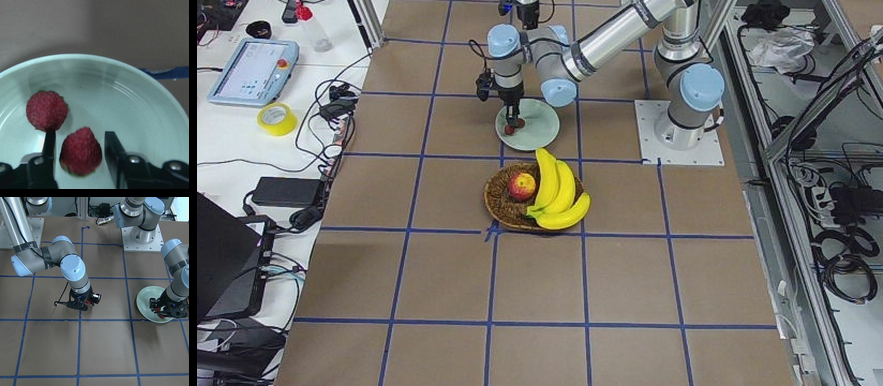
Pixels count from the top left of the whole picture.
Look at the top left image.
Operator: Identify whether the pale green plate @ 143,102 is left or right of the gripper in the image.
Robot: right
